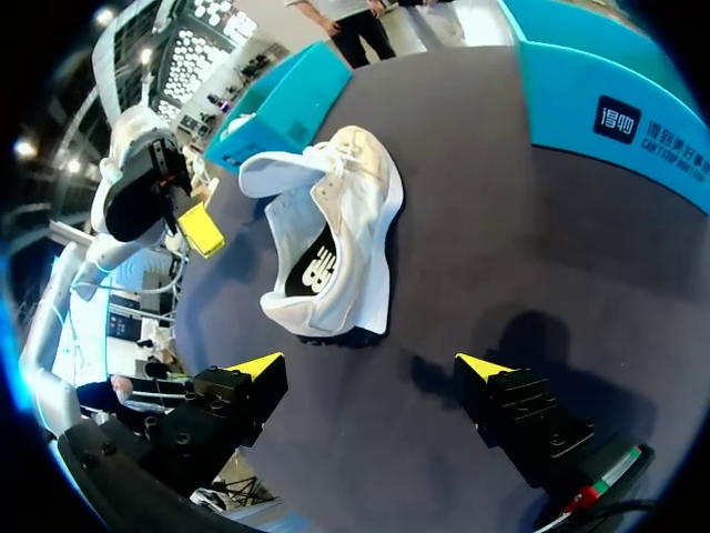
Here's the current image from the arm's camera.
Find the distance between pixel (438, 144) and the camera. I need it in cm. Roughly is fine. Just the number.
27
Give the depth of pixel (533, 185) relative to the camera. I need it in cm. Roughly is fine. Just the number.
20
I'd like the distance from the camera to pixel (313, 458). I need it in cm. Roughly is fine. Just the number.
25
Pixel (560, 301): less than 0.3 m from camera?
yes
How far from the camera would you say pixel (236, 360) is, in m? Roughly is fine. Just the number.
0.38
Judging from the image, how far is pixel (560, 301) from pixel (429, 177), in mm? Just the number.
204
